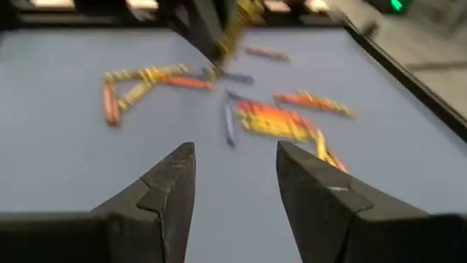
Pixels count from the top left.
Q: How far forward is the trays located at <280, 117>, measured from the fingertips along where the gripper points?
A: 11.8 inches
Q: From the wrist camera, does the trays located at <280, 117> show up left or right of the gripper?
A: right
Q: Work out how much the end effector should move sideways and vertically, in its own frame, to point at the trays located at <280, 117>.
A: right: 3.9 inches / down: 4.1 inches
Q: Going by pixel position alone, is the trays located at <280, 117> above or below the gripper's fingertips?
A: above
